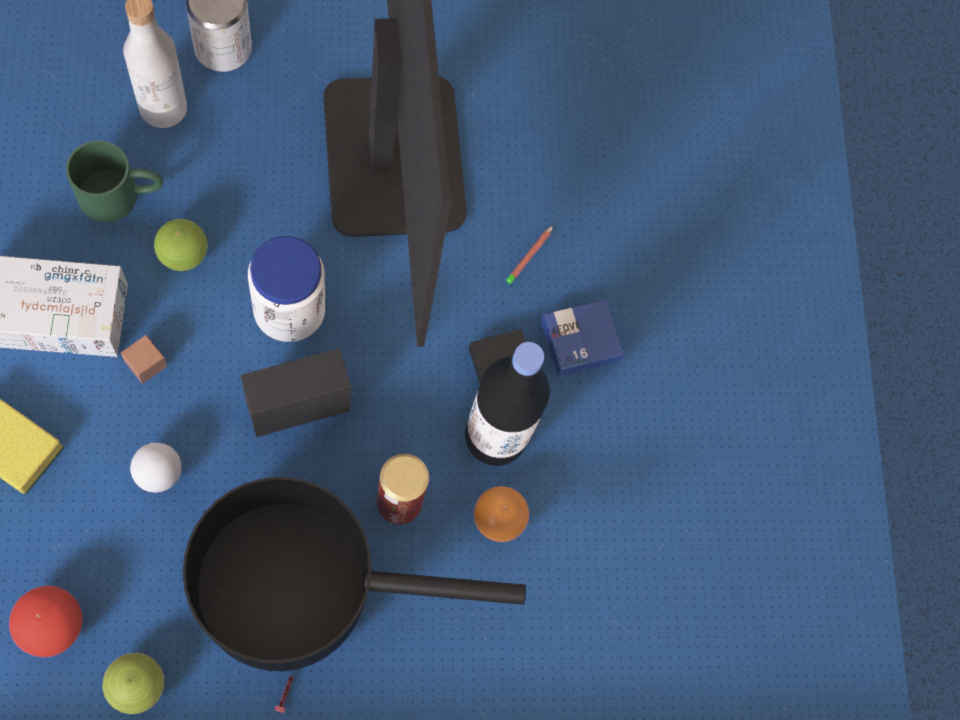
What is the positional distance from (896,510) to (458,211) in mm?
1084

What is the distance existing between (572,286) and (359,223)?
0.913 feet

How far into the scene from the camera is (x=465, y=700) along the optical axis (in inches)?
61.70

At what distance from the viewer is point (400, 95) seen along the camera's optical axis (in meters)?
1.56

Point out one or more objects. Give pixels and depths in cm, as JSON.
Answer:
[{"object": "can", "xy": [402, 488], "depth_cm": 150.0}, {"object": "pencil", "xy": [529, 255], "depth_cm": 174.0}]

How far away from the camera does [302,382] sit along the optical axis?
1563mm

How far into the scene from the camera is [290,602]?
5.178ft

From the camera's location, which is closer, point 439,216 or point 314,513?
point 439,216

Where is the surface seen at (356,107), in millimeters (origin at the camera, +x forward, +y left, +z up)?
(1778, 159, 324)

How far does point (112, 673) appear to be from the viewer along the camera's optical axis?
148.7 cm

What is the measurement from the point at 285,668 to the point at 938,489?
1.35m

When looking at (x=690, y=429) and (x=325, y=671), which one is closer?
(x=325, y=671)

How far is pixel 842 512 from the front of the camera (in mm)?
1682

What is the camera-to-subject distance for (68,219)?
1.70 m

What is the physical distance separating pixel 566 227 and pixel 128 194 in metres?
0.54

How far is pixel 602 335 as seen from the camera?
1.70 metres

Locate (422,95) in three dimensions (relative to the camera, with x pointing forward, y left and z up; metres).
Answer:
(1.298, 0.054, 0.248)

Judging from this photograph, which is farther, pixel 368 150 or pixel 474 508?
pixel 368 150
